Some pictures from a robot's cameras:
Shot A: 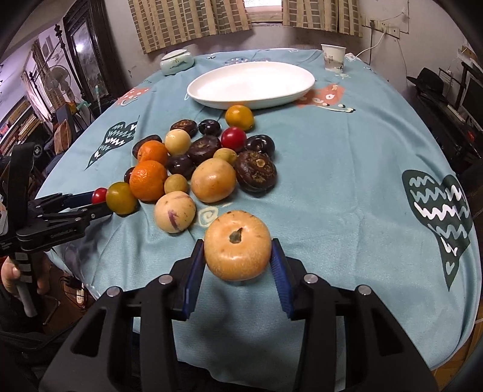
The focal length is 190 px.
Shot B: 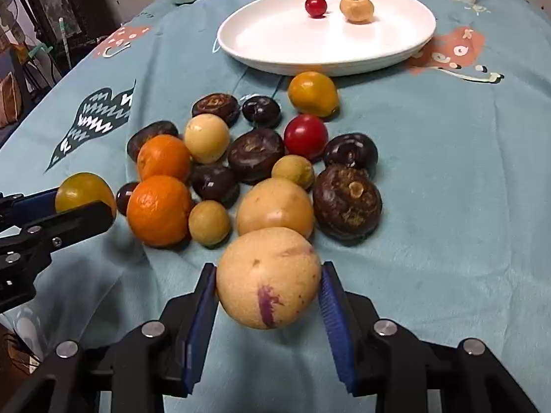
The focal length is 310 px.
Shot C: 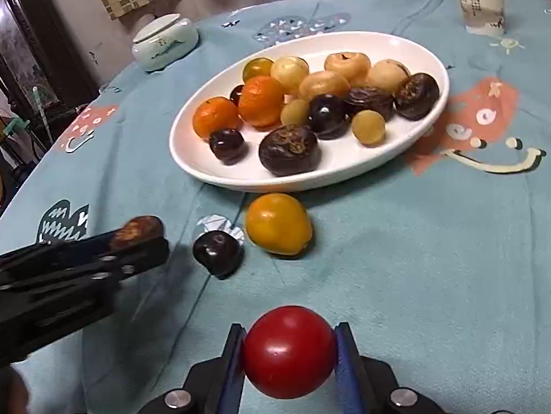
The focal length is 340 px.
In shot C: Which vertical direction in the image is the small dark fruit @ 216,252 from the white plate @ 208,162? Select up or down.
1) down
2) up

1

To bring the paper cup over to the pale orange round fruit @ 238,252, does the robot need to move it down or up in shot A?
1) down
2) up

1

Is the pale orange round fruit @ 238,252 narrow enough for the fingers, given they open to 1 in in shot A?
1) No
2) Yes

1

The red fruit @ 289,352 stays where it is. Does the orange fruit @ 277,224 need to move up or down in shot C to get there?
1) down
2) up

1

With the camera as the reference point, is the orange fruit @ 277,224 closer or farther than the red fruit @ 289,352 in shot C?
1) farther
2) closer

1

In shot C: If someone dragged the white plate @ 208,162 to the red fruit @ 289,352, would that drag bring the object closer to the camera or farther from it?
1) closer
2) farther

1

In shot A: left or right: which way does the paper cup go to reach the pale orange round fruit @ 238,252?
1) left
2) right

1

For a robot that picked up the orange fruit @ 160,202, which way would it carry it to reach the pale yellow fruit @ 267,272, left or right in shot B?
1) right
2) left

1

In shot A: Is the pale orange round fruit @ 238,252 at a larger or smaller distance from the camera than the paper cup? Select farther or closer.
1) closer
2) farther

1

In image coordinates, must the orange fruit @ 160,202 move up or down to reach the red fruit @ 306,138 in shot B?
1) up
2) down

1

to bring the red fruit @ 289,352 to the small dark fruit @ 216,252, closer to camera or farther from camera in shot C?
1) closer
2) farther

2

